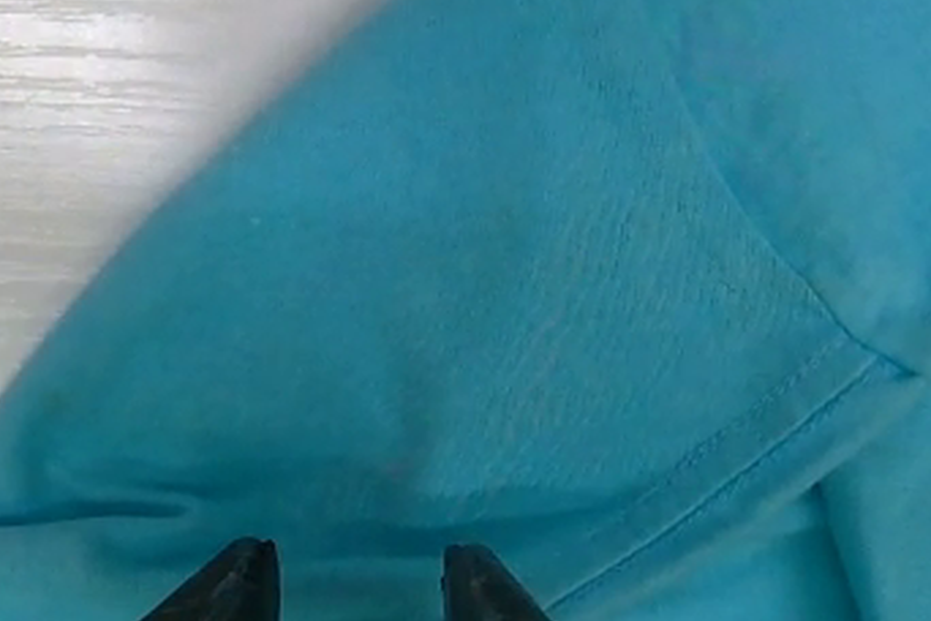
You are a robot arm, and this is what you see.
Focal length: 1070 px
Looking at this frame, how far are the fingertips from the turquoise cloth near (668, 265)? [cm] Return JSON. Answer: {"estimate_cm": 7.0}
